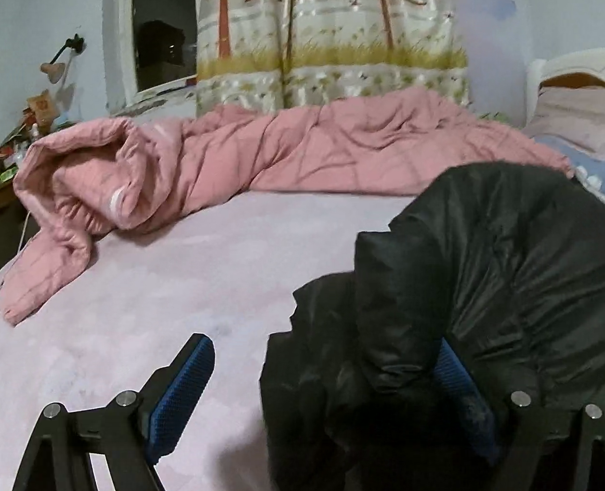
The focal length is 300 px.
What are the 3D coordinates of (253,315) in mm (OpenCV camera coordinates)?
(-48, 67, 280)

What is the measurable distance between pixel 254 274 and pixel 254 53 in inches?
39.40

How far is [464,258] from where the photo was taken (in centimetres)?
11.5

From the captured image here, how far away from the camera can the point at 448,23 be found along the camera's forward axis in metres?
0.909

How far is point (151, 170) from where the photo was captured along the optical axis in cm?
46.8

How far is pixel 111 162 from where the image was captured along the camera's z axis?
42.2cm

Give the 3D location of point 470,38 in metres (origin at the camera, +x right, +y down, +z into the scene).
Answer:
(0.771, -0.993, 0.974)

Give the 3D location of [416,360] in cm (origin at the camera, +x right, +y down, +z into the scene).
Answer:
(4.0, 4.0, 9.3)

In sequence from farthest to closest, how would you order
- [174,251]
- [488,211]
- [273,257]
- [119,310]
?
[174,251], [273,257], [119,310], [488,211]

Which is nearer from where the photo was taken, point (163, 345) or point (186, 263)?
point (163, 345)

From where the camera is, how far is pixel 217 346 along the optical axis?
243mm

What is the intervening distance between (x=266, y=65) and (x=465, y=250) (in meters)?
1.144

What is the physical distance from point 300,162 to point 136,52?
4.743ft

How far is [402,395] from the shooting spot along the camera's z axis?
9.4 cm

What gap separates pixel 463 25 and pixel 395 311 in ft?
5.041

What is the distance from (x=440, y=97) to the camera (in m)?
0.749

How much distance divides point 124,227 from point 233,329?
293mm

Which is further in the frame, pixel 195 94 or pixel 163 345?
pixel 195 94

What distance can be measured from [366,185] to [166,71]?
1388 millimetres

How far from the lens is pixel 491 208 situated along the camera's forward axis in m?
0.125

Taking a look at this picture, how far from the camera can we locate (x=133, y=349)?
24.3 centimetres

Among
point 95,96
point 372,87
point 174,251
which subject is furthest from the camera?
point 95,96

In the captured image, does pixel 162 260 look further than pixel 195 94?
No
